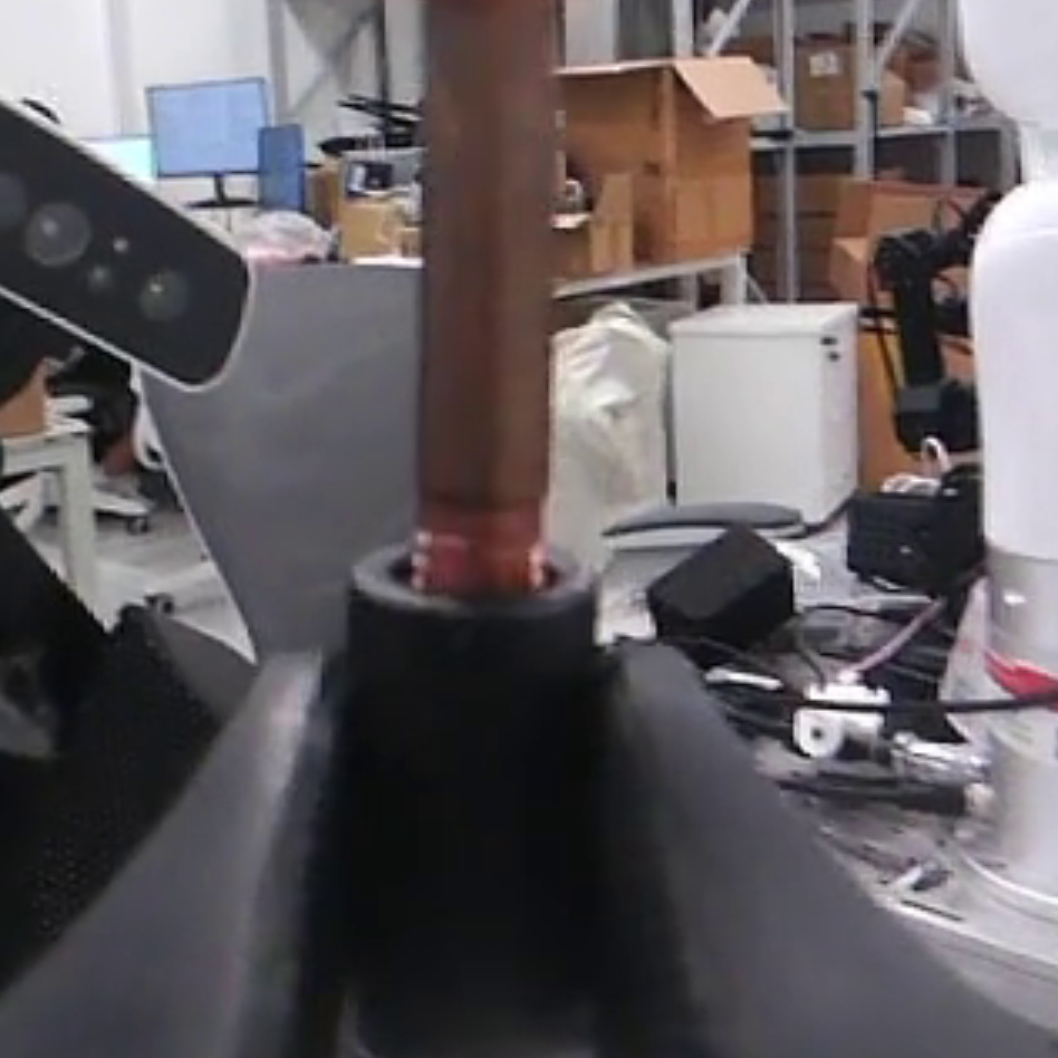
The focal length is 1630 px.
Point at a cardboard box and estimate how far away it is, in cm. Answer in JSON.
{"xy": [664, 122], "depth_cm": 463.0}
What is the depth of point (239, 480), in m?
1.760
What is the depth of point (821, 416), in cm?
382.4
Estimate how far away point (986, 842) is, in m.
0.756
